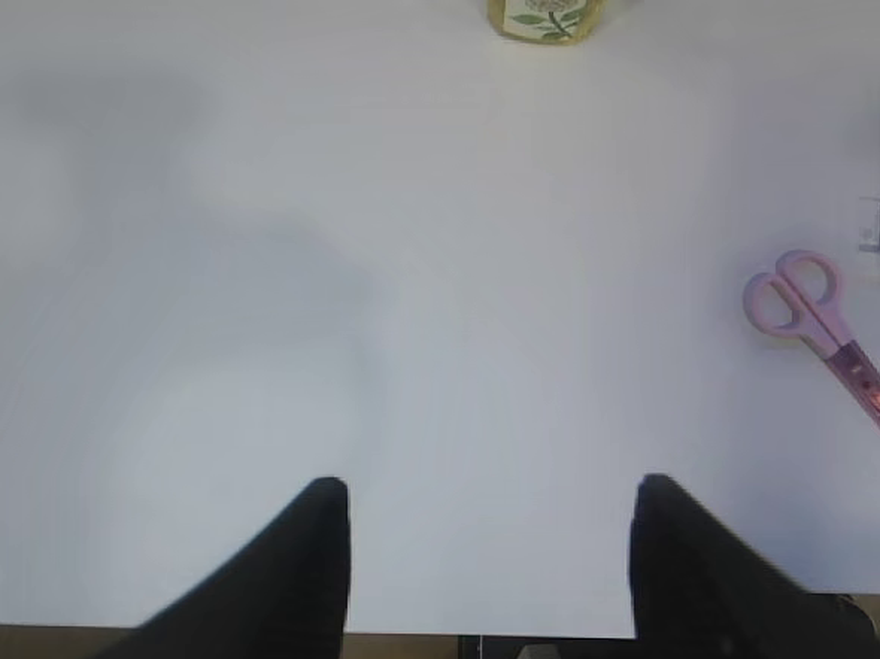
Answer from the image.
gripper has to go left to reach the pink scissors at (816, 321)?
No
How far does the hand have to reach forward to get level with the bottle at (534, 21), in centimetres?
Around 31.1 centimetres
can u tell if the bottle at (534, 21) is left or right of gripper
Right
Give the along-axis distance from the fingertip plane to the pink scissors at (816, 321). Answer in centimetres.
Around 26.9 centimetres
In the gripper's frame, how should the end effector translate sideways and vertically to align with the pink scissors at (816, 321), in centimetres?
Right 17.6 centimetres and down 6.1 centimetres
